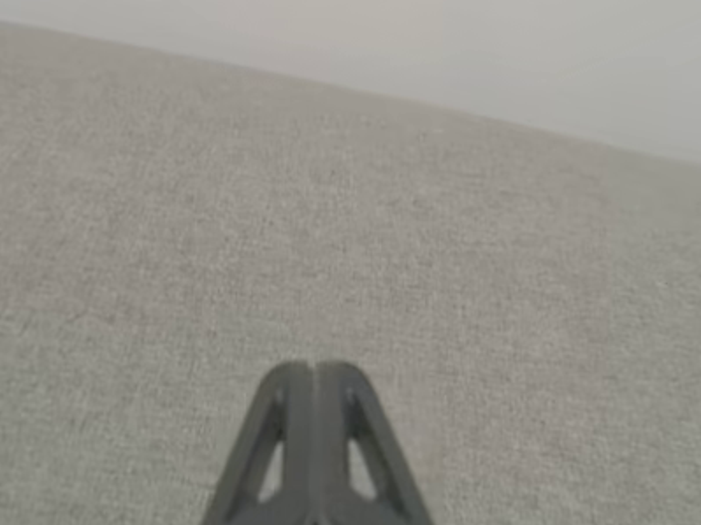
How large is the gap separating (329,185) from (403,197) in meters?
0.029

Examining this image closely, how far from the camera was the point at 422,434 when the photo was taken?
0.234 meters

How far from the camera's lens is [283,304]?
0.268 metres

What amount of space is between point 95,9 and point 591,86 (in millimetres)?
384

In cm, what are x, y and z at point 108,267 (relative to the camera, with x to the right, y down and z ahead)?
(-7.6, 0.2, 26.8)

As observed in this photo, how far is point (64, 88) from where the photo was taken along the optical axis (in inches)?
14.42

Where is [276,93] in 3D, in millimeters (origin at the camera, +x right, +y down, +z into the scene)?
(-34, -77, 390)

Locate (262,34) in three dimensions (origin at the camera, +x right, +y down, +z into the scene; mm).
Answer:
(-67, -173, 647)

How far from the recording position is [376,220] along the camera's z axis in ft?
1.034

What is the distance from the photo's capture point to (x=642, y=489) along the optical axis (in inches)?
9.19

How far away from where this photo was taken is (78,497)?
0.202m

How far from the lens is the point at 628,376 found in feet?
0.877

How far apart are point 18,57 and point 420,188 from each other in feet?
0.654

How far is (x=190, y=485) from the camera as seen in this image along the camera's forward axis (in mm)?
210

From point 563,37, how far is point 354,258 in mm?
421

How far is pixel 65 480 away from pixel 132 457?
17 mm

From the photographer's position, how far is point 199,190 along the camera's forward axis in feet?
1.025
